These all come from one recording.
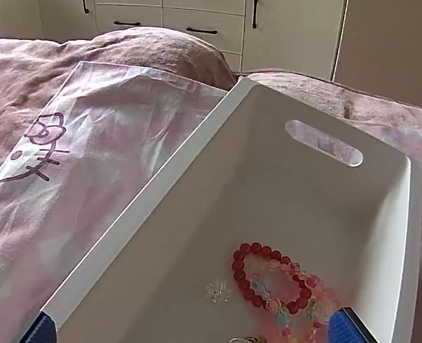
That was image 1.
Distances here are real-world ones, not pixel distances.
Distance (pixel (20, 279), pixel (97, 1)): 63.1 inches
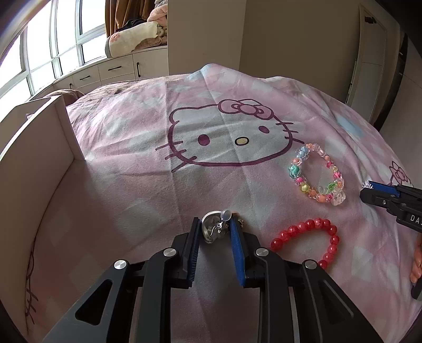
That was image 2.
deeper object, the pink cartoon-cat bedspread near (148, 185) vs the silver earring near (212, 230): The pink cartoon-cat bedspread
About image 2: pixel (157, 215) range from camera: 4.9 inches
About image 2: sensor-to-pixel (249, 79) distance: 9.4 inches
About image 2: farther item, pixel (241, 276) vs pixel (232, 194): Pixel (232, 194)
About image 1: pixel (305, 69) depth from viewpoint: 56.1 inches
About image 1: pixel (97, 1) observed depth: 60.7 inches
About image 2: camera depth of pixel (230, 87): 10.0 inches
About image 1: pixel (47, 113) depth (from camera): 15.9 inches
